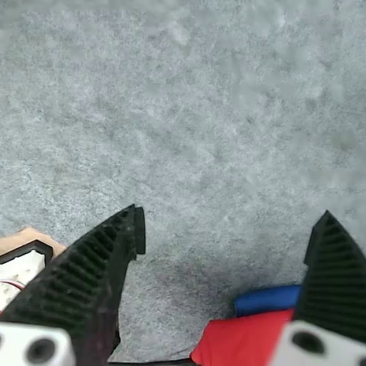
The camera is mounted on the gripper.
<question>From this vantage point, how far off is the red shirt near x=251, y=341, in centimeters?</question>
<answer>about 22.6cm</answer>
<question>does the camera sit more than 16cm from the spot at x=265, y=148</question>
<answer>yep</answer>
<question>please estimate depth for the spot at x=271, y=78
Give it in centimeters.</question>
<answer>about 20.2cm</answer>
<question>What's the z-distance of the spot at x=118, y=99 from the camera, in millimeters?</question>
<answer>about 204mm</answer>
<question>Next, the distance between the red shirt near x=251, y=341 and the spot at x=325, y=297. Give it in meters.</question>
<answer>about 0.153m</answer>
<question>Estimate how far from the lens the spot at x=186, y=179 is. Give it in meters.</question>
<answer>about 0.230m</answer>
